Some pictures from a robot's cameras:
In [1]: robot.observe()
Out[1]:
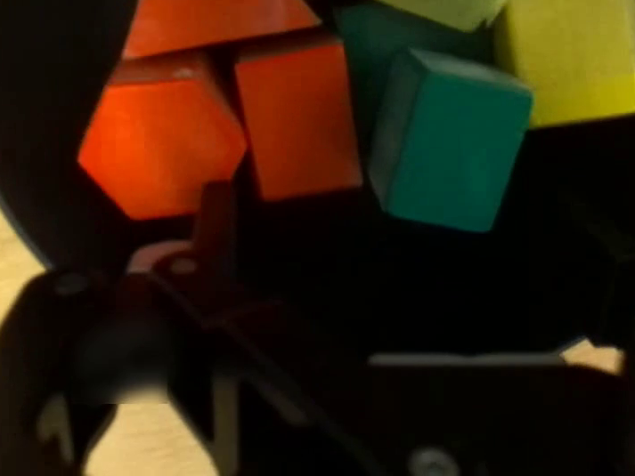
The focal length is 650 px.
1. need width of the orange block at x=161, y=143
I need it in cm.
About 3.9cm
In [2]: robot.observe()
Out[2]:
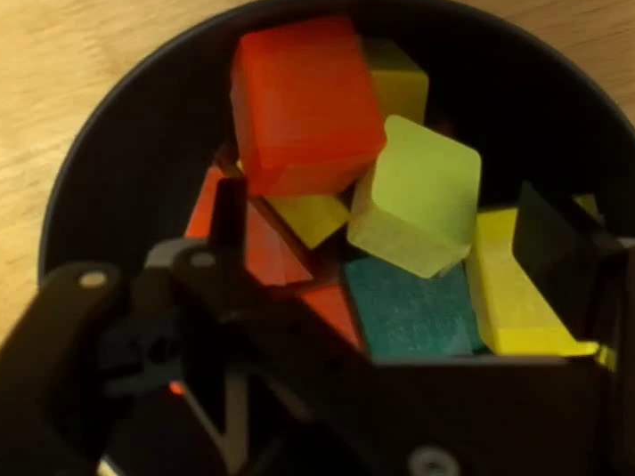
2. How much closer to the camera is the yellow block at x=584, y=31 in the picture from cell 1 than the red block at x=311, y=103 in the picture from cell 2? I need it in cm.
2.9cm
